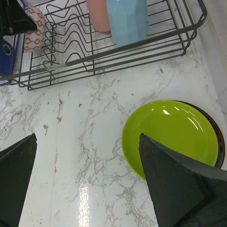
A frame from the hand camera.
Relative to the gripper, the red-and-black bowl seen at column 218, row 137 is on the right.
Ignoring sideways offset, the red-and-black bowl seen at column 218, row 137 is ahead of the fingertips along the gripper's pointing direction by eight centimetres.
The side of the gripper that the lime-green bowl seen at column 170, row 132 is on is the right.
